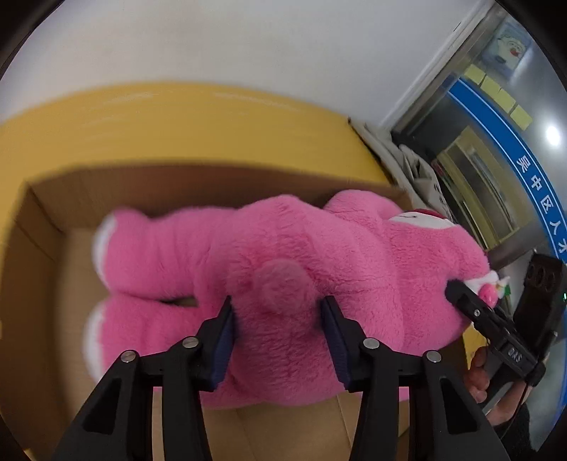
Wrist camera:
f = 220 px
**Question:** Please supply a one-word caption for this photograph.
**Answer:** Packing

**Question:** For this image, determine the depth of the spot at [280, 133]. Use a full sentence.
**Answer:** The spot at [280, 133] lies at roughly 38.3 cm from the camera.

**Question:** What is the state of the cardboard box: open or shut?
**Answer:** Open

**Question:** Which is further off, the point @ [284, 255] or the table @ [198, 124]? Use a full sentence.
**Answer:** Of the two, the point @ [284, 255] and the table @ [198, 124], the farther is the table.

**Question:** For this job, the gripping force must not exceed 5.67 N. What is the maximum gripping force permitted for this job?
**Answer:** 5.67 N

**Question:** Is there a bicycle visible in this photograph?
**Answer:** No, there is no bicycle visible in the photograph.

